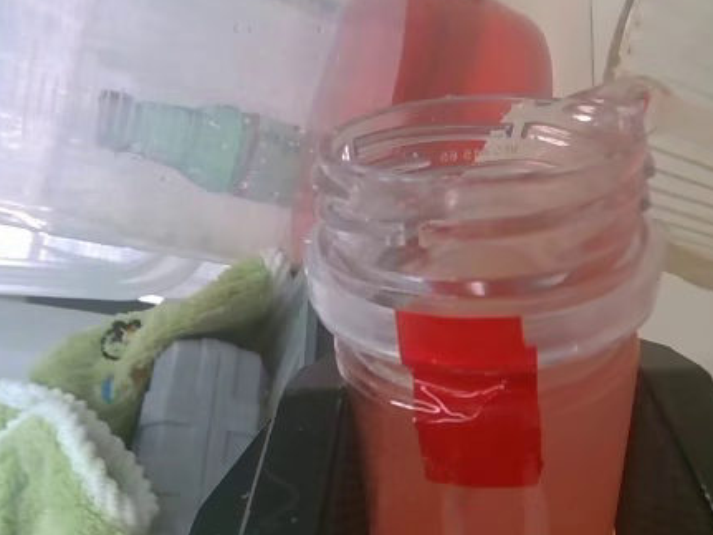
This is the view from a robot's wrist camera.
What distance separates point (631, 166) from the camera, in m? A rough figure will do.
0.06 m.

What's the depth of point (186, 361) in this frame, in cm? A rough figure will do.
27 cm.

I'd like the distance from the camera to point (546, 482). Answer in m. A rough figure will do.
0.07 m.

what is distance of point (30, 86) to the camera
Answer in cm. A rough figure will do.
24 cm.

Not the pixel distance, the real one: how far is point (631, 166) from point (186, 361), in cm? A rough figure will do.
23 cm.

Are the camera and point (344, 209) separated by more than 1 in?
Yes.

